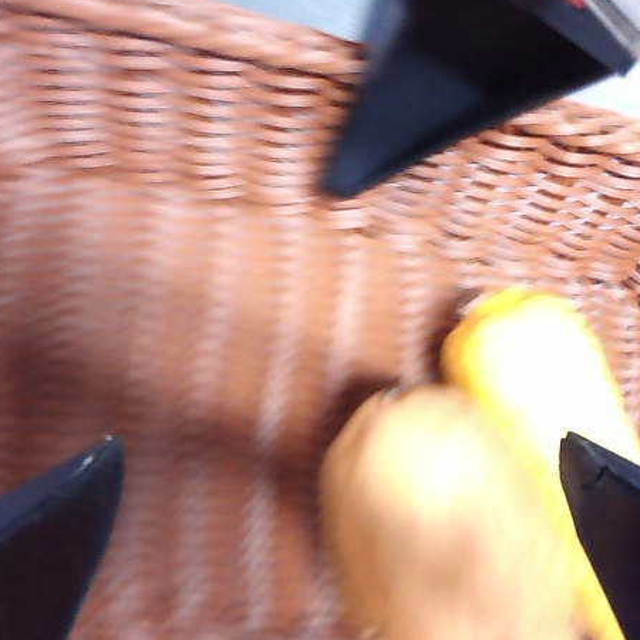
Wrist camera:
Q1. Could you work out how far sideways the hand has to go to line up with the tan potato at (448, 565)?
A1. right 2.8 centimeters

Q2. Find the distance between the tan potato at (448, 565) and the camera.
A2. around 17.2 centimeters

